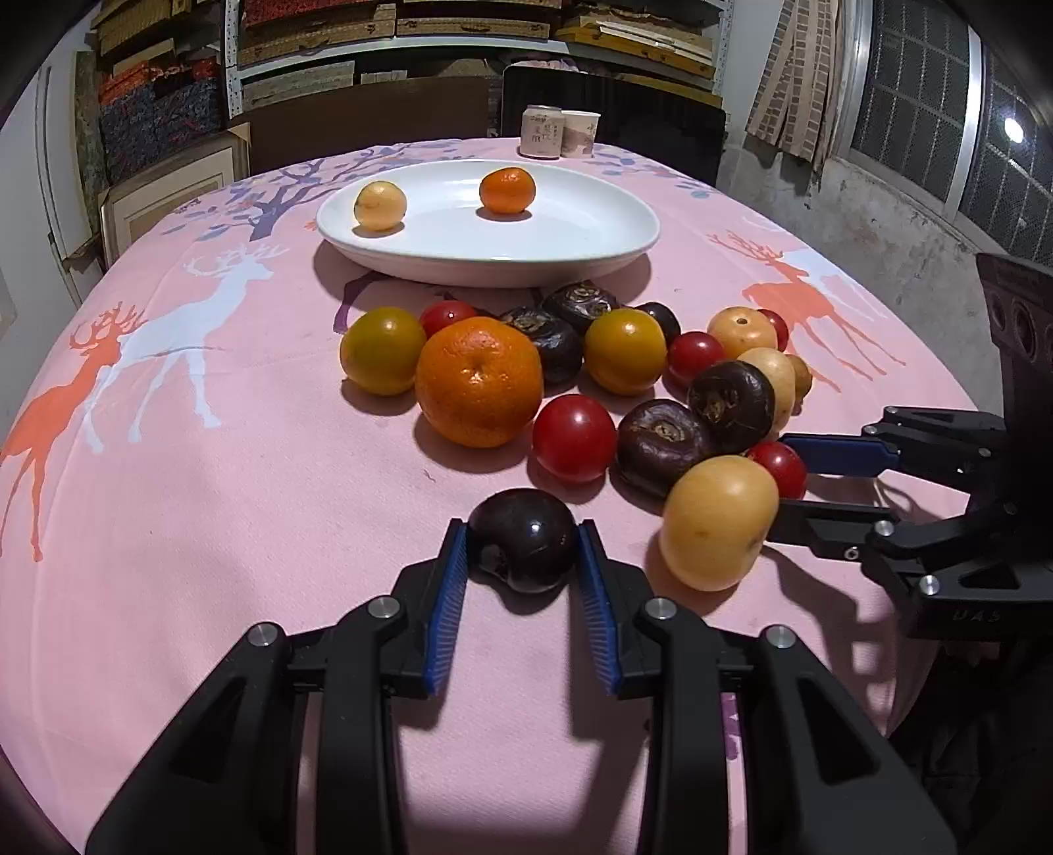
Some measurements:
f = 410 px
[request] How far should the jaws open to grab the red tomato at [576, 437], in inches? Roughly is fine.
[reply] 1 in
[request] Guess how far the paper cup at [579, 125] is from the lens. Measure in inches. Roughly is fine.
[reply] 20 in
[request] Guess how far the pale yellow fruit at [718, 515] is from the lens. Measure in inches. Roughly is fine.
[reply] 4 in
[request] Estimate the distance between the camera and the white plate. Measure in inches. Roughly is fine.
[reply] 12 in
